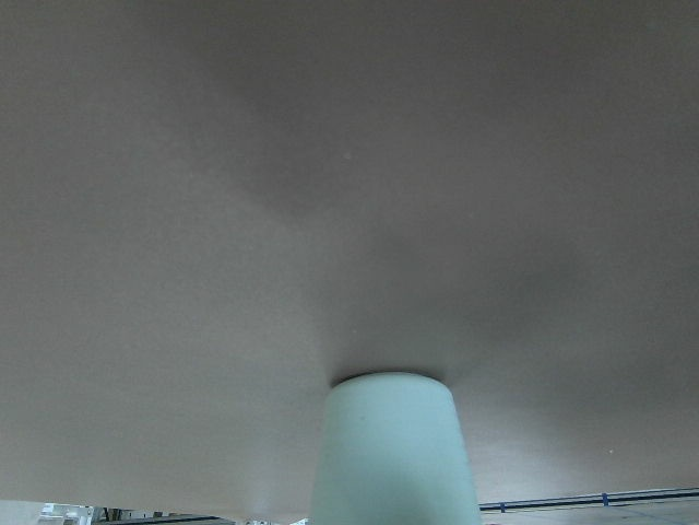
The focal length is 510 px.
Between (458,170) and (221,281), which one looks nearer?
(458,170)

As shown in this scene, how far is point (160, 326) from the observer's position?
0.18 meters

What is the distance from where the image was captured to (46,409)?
270mm

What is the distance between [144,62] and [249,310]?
94 mm

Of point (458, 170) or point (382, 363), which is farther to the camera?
point (382, 363)

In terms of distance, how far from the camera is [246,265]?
0.14 meters

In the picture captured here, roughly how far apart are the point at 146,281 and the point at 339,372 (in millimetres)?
98

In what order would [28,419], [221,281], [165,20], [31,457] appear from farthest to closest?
[31,457] → [28,419] → [221,281] → [165,20]

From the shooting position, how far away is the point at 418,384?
21.2 centimetres

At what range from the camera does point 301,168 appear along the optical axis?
0.11 m

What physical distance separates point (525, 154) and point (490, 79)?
0.071 ft

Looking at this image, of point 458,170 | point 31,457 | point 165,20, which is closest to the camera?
point 165,20

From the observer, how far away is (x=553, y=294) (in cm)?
15.8

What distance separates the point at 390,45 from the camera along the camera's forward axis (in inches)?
3.27

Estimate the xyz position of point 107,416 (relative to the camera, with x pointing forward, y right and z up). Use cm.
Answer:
(28.2, -13.5, -8.4)

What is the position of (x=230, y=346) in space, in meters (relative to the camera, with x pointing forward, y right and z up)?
(0.193, -0.045, -0.031)

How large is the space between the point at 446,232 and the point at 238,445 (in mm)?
278

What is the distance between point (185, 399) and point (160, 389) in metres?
0.02

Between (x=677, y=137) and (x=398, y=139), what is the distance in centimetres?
5.5

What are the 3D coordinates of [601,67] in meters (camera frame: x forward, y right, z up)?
(0.087, 0.043, 0.034)

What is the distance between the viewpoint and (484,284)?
15.2 centimetres

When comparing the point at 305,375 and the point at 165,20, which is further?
the point at 305,375

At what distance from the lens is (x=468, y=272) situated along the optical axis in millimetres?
145
